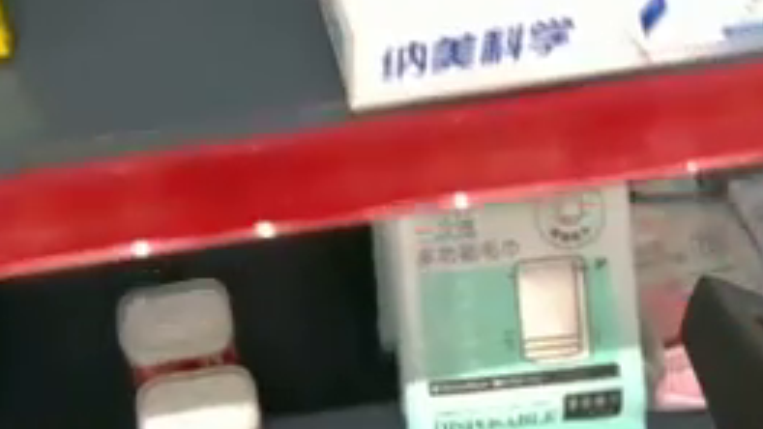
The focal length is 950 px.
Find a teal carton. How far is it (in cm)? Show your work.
Pixel: (514, 305)
Opposite edges: (398, 338), (635, 313)
Size in pixels = sqrt((635 - 398)^2 + (338 - 313)^2) = 238 px
Actual size: about 17.2 cm
Distance = focal length * actual size / size in pixels = 950 * 17.2 / 238 = 68.7 cm
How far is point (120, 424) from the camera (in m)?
0.73
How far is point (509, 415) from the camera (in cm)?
67.9
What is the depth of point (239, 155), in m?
0.35
